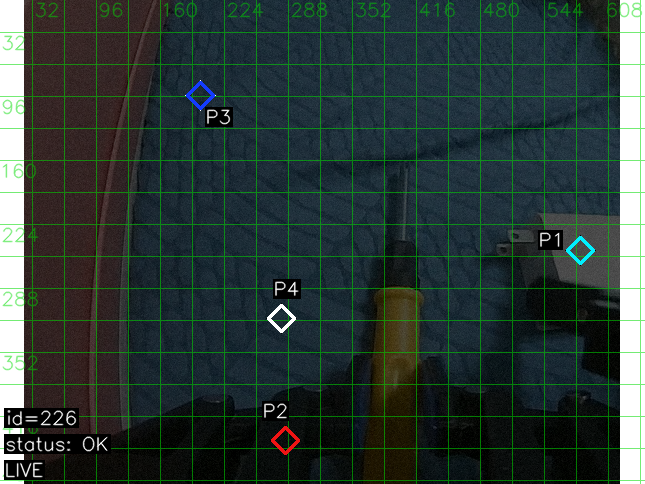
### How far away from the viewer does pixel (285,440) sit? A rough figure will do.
approx. 0.08 meters

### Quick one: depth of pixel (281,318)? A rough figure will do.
approx. 0.19 meters

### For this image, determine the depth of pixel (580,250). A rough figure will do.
approx. 0.18 meters

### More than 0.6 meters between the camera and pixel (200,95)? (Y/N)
N

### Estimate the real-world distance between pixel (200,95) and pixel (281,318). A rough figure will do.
approx. 0.14 meters

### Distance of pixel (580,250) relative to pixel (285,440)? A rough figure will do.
approx. 0.16 meters

